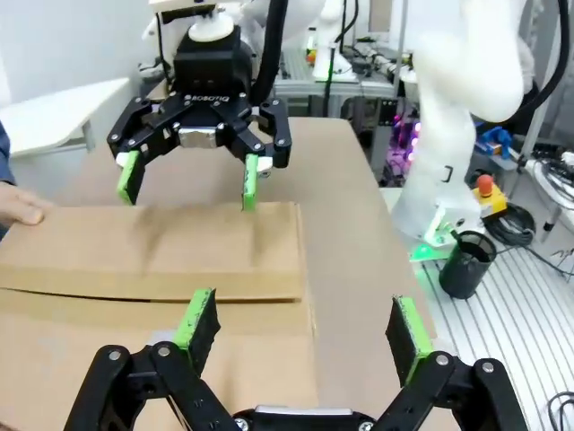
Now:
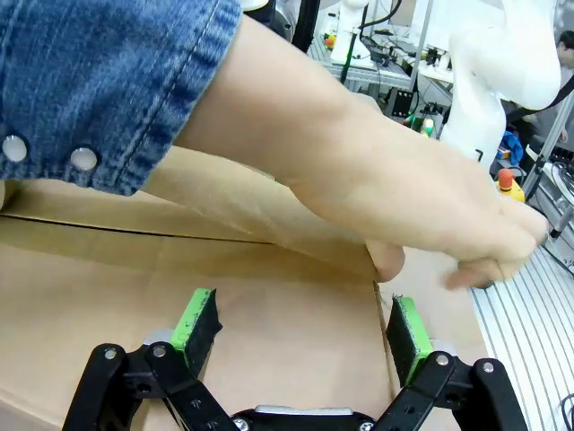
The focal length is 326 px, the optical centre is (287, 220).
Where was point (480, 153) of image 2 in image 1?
[450, 168]
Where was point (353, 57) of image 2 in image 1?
[335, 72]
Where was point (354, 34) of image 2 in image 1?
[332, 48]
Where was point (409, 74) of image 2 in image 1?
[392, 81]
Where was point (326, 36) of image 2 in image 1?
[308, 51]
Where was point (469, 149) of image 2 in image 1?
[438, 166]
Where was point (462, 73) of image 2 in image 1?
[425, 90]
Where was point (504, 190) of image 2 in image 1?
[484, 197]
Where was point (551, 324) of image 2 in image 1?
[537, 325]
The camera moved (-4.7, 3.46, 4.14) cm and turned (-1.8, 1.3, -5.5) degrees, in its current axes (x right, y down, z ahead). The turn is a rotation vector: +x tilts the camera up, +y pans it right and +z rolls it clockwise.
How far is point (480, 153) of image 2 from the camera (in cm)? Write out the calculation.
Same point in image 1: (450, 168)
Lens distortion: too large to triangulate
Depth by eye ≈ 49.1 cm
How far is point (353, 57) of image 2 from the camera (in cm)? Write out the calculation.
Same point in image 1: (335, 72)
Lens distortion: too large to triangulate
Depth by eye ≈ 139.2 cm
